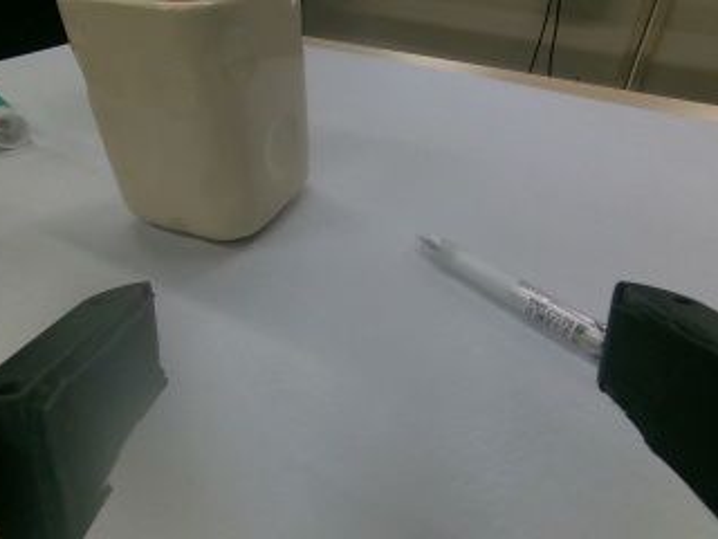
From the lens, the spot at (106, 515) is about 134 mm away.
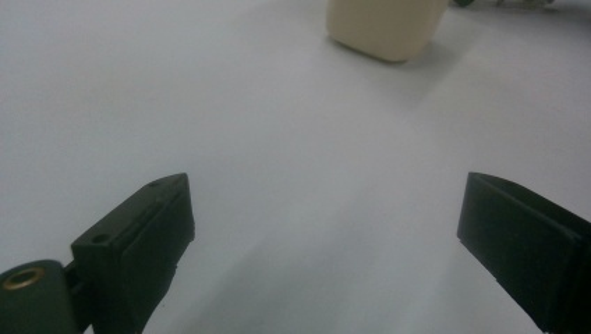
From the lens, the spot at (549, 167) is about 179 mm away.
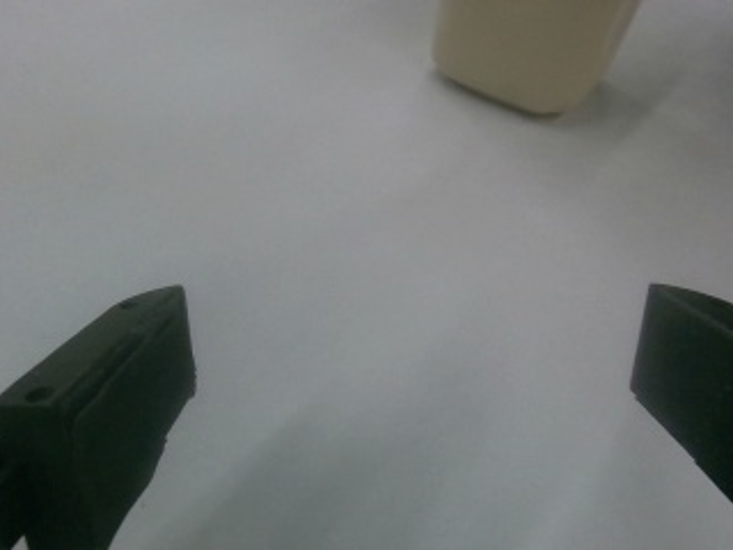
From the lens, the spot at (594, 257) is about 185 mm away.
